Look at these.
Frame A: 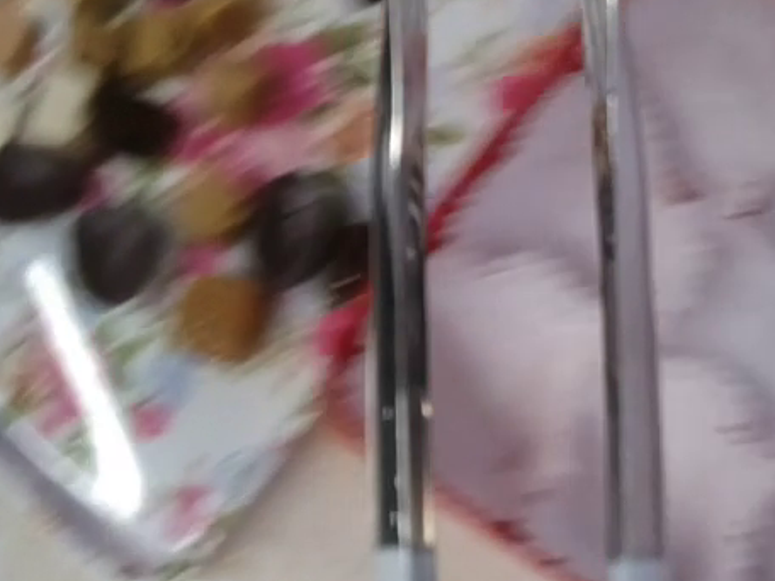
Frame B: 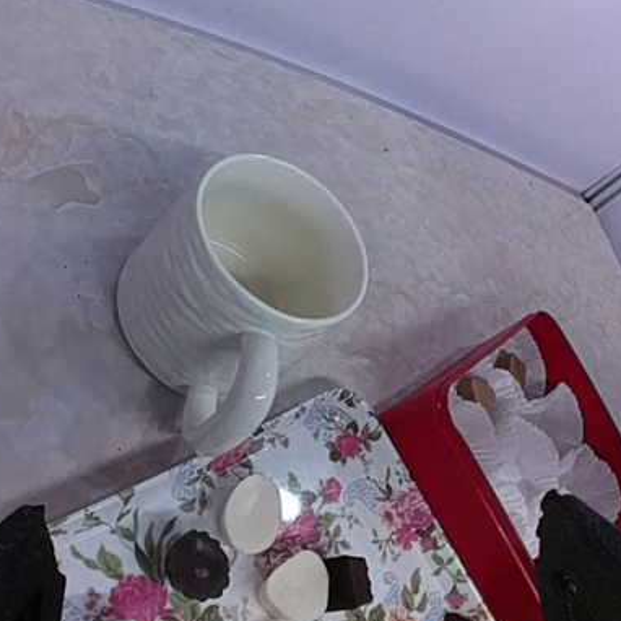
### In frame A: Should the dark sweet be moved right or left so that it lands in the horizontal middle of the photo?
right

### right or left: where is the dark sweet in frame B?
left

